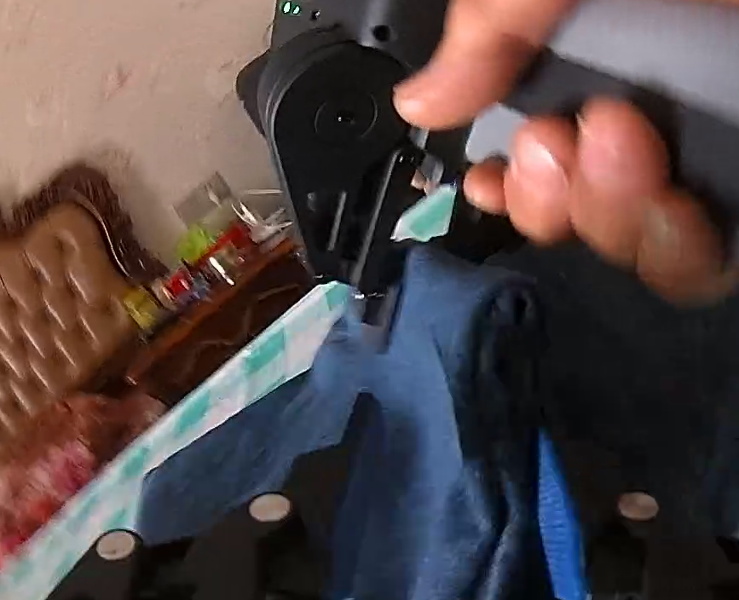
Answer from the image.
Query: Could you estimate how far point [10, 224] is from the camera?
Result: 136.9 centimeters
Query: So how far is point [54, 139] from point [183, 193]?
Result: 48.3 centimeters
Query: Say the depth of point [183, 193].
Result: 153.2 centimeters
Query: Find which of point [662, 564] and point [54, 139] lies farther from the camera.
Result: point [54, 139]
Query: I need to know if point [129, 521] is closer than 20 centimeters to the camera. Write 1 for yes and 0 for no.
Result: 0
